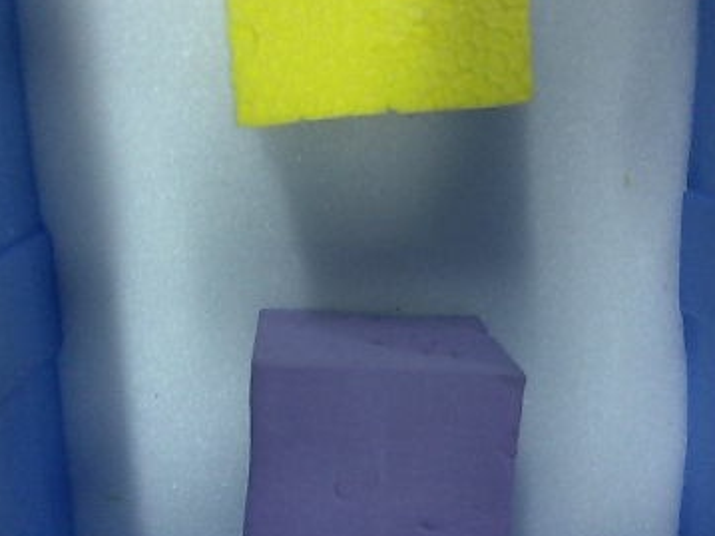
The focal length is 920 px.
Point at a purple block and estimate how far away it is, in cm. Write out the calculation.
Location: (383, 415)
Opposite edges: (251, 464), (510, 483)
Apparent size = sqrt((510 - 251)**2 + (483 - 464)**2) = 260 px
Physical size ~ 5.4 cm
Distance from the camera = focal length * physical size / apparent size = 920 * 5.4 / 260 = 19.1 cm
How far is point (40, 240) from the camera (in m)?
0.235
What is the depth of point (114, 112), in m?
0.236
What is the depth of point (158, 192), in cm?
24.0
